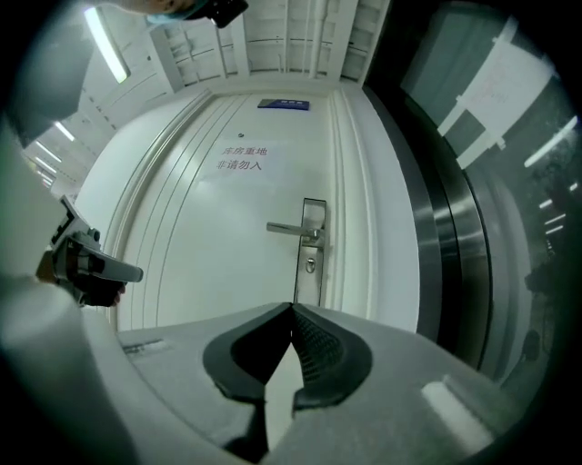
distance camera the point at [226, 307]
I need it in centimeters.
32.7

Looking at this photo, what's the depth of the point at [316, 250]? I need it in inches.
14.6

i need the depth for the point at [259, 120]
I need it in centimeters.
56.5

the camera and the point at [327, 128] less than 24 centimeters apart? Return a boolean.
false

